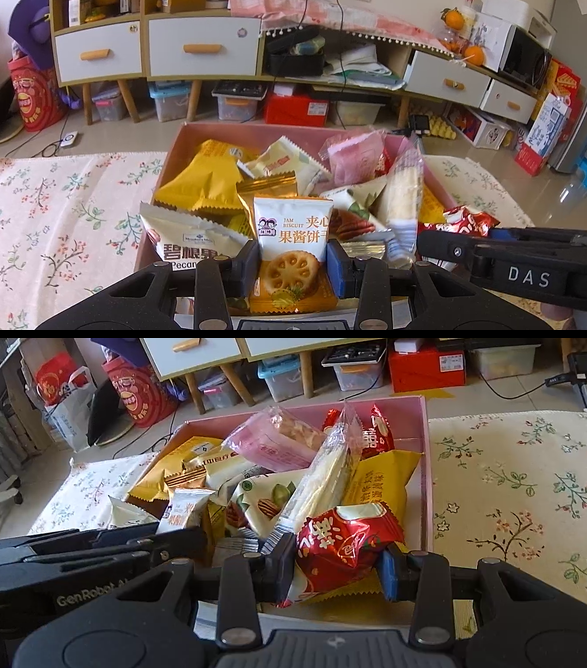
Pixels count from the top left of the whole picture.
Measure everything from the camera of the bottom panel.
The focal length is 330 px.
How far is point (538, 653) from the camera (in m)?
0.044
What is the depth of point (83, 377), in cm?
122.6
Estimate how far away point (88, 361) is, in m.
1.378
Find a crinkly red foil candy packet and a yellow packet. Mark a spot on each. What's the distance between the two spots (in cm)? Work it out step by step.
Crinkly red foil candy packet: pixel (344, 543), depth ≈ 12.1 cm
Yellow packet: pixel (381, 481), depth ≈ 19.9 cm
Gap in the image plane ≈ 3.1 cm
Depth gap = 19.9 − 12.1 = 7.8 cm
Straight-line distance = √(gap in the image plane² + depth gap²) = √(3.1² + 7.8²) = 8.4 cm
